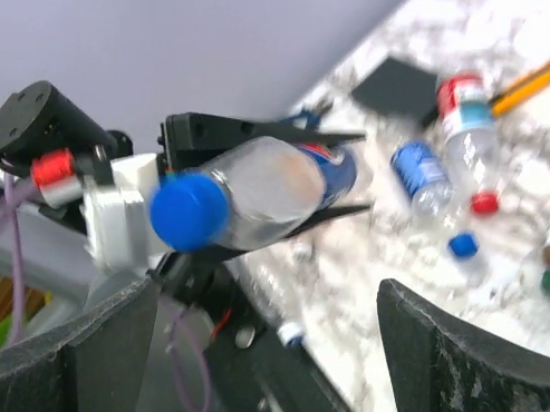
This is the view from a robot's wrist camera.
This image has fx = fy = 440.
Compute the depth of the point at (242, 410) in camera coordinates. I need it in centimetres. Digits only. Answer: 56.2
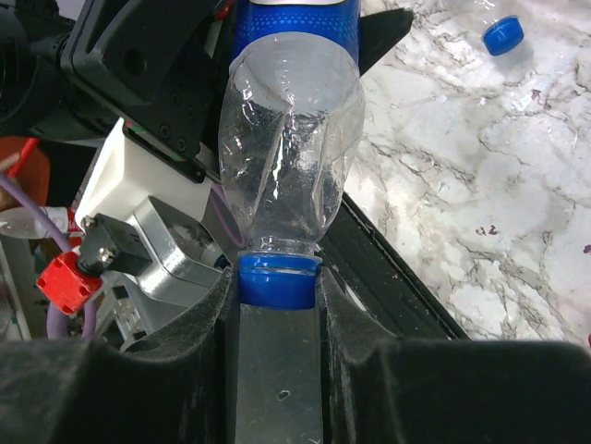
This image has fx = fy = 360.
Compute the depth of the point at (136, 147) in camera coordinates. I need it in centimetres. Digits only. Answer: 14.9
